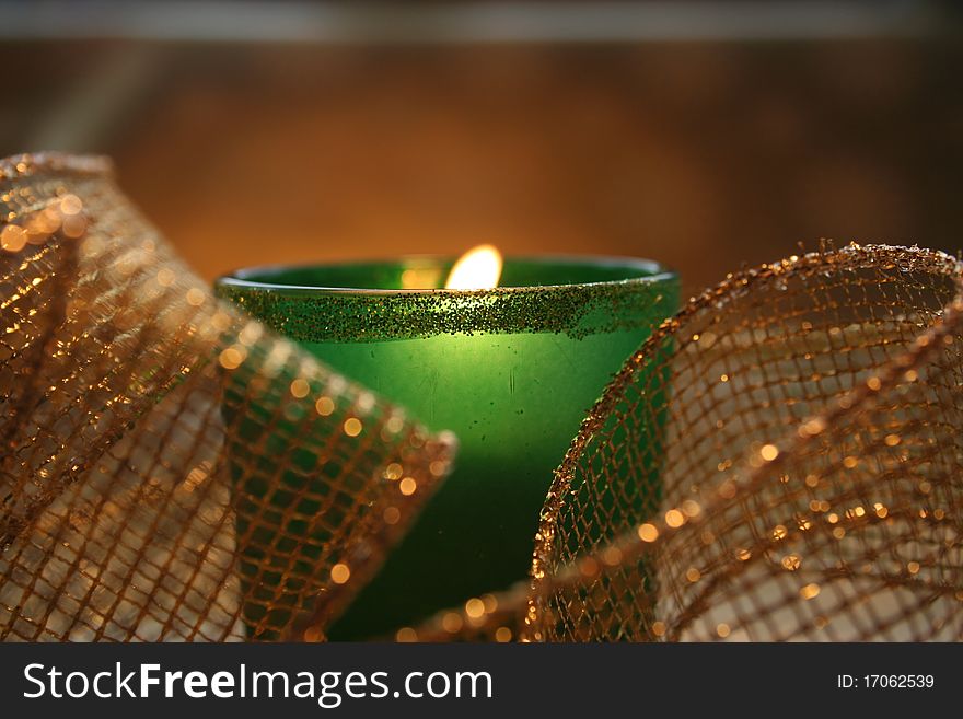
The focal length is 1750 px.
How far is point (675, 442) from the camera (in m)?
0.240
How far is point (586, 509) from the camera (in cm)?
23.3
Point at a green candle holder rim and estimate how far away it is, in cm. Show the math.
Position in the image: (455, 304)
Endpoints: (219, 294), (679, 291)
Apparent span = √((679 - 219)² + (294 - 291)²) = 460 px
Actual span ≈ 5.8 cm
Depth = focal length × actual span / apparent span = 1750 × 5.8 / 460 = 22.1 cm
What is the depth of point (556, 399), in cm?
22.6
